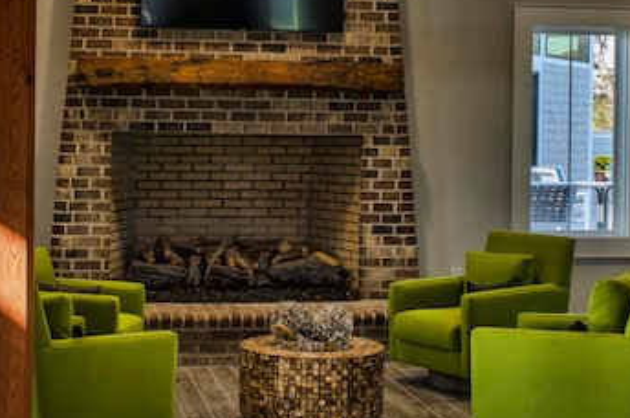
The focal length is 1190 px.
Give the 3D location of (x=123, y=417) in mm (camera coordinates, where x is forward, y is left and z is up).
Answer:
(5042, 807, -876)

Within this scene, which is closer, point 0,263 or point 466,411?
point 0,263

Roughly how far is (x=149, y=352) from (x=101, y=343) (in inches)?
10.1

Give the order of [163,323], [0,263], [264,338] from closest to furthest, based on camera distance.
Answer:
[0,263] < [264,338] < [163,323]

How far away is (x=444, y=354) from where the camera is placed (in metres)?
6.79

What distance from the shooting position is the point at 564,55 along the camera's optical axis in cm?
901

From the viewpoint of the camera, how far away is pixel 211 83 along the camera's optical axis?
26.0 feet

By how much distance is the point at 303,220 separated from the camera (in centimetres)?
900

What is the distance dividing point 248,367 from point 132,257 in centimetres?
289

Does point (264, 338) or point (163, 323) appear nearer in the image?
point (264, 338)

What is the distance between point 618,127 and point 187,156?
324cm

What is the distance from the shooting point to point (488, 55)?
29.0ft

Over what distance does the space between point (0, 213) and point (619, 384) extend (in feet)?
8.92

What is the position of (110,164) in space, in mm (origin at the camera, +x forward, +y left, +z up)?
(8039, 1385, 303)

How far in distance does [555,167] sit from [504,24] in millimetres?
1142

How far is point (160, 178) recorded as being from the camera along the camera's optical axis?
28.7 feet

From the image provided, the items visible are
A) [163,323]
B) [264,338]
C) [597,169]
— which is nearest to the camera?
[264,338]

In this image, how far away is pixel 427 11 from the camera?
871cm

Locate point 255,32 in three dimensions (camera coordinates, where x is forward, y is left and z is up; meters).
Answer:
(8.12, 0.41, 1.21)

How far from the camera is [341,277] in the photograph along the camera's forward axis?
846cm

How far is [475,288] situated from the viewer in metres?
7.27

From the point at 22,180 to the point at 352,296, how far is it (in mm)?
4227

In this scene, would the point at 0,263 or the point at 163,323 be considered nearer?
the point at 0,263
